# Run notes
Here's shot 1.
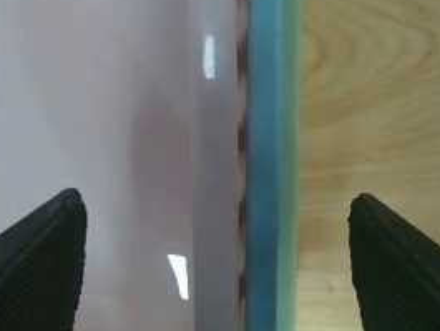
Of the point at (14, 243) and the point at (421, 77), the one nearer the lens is the point at (14, 243).
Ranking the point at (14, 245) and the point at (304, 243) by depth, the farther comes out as the point at (304, 243).
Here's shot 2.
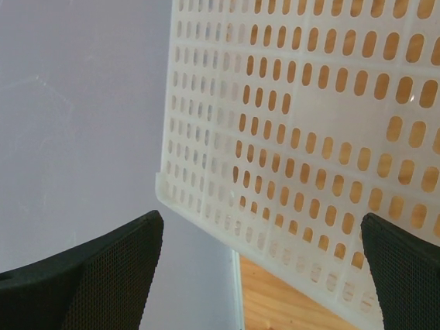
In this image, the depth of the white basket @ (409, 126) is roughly 135 mm.
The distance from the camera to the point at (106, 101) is 334 mm.
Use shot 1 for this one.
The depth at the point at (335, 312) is 259 mm.
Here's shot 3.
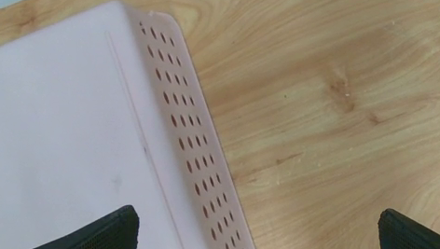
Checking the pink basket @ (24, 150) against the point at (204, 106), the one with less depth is the pink basket @ (24, 150).
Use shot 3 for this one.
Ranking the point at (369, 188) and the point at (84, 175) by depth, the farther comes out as the point at (369, 188).
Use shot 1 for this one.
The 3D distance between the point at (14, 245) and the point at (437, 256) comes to 64 mm.
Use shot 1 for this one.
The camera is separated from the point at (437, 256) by 108 mm.
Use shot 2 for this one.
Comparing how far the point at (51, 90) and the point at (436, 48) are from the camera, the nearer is the point at (436, 48).
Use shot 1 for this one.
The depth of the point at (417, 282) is 97 mm.
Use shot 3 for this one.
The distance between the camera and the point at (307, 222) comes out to 295 mm.
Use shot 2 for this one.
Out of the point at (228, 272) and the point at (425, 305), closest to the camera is the point at (425, 305).
